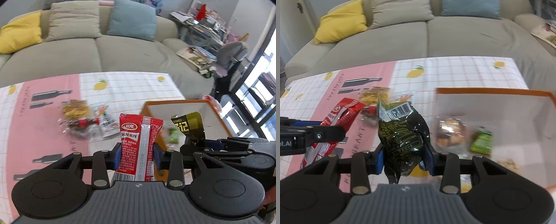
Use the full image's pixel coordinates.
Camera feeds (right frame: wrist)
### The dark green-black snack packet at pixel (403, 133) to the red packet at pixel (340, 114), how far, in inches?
3.1 inches

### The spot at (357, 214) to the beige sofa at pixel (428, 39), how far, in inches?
32.2 inches

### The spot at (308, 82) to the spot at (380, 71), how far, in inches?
17.3 inches

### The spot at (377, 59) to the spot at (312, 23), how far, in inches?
111.1 inches

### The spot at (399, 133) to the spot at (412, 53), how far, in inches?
23.8 inches

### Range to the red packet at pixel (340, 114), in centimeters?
15.3 centimeters

